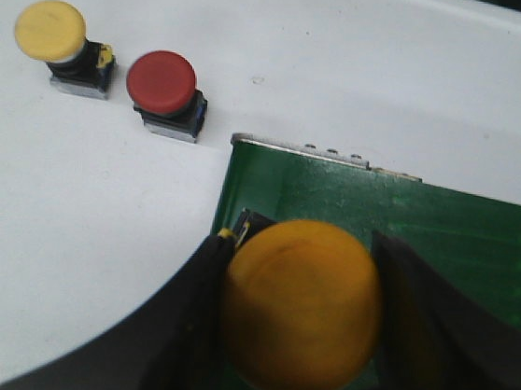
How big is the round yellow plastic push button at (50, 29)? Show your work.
Real size ≈ 3.6 cm
Opposite edges: (50, 0), (50, 62)
Size in the image = 62 - 0 = 62 px
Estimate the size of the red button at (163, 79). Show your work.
Real size ≈ 3.7 cm
Opposite edges: (138, 105), (184, 59)
Size in the image = √((184 - 138)² + (105 - 59)²) = 65 px
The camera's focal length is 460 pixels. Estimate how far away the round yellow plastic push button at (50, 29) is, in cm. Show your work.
Distance = focal length · real size / size in the image = 460 · 3.6 / 62 = 26.7 cm
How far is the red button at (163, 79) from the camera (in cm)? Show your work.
Distance = focal length · real size / size in the image = 460 · 3.7 / 65 = 26.2 cm
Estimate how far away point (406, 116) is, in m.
0.35
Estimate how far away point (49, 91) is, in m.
0.33
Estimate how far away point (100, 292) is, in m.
0.30
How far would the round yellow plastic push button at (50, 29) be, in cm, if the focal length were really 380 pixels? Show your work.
Distance = focal length · real size / size in the image = 380 · 3.6 / 62 = 22.1 cm
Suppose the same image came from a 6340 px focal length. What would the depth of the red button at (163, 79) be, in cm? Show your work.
Distance = focal length · real size / size in the image = 6340 · 3.7 / 65 = 360.9 cm
